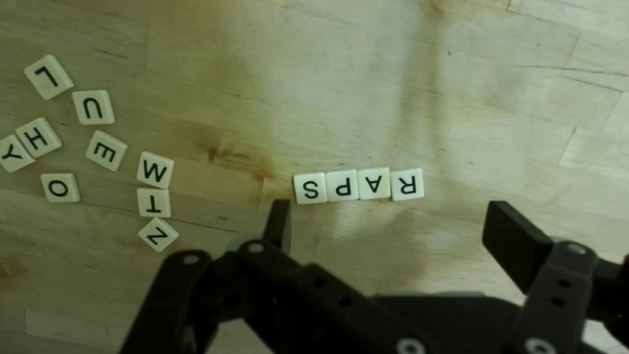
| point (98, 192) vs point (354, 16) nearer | point (354, 16) |
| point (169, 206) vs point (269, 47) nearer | point (269, 47) |
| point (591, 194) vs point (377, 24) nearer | point (377, 24) |
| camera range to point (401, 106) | 20.1 cm |
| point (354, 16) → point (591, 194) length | 17.5 cm |
